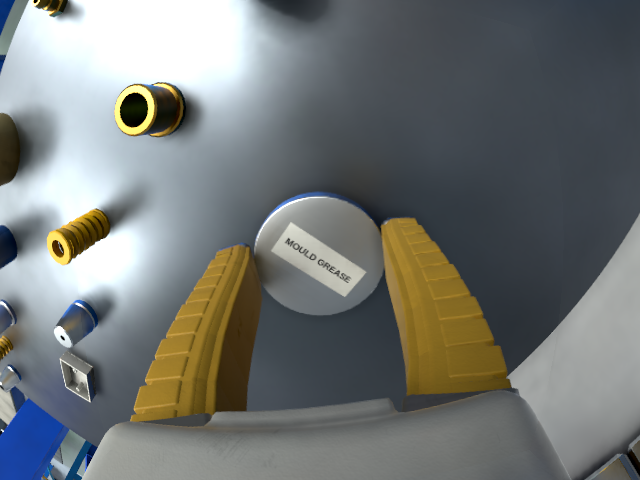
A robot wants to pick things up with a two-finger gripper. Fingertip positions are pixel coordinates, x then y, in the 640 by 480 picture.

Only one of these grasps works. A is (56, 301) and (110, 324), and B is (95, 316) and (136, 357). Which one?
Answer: A

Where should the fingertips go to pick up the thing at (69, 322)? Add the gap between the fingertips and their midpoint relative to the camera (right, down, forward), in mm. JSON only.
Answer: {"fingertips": [[63, 295], [100, 338]], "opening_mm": 53, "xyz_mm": [-221, 72, 222]}

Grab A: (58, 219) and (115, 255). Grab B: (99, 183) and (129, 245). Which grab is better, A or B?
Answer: A

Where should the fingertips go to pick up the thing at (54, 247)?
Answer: [[71, 203], [99, 259]]

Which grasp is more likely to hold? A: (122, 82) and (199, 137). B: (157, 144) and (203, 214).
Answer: A

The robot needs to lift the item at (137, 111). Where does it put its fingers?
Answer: [[157, 151], [163, 69]]

